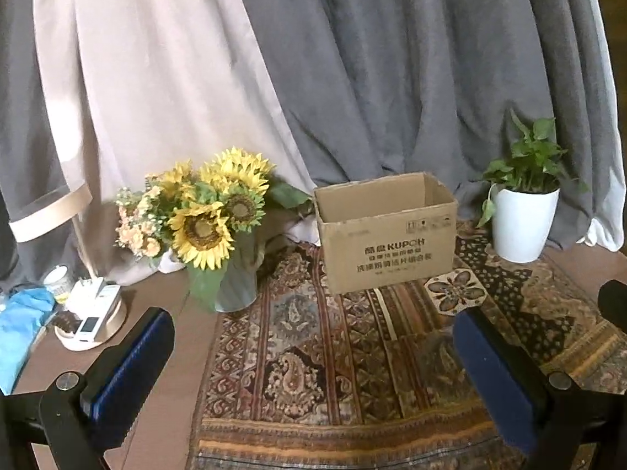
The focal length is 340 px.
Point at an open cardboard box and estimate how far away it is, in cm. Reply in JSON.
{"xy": [386, 231], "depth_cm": 53.7}
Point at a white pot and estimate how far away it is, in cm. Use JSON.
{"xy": [524, 214], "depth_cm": 51.9}
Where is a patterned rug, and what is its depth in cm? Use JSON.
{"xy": [362, 368], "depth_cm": 43.6}
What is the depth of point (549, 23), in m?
0.426
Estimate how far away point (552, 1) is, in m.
0.394
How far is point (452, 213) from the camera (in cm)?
53.0
